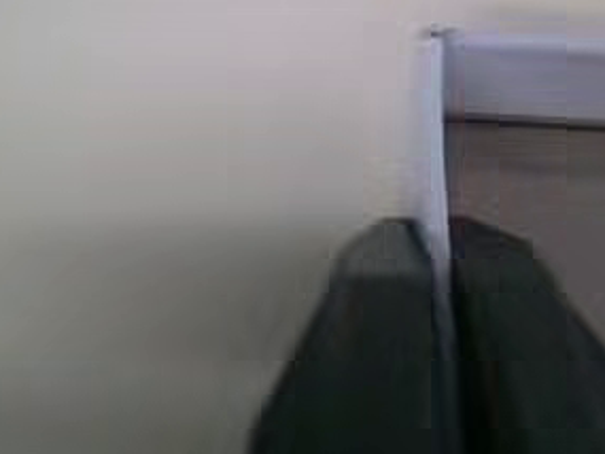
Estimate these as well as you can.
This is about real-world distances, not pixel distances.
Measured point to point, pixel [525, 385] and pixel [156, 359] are 46 mm apart.
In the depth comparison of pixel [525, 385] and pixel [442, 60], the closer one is pixel [525, 385].
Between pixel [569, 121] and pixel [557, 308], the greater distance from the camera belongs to pixel [569, 121].
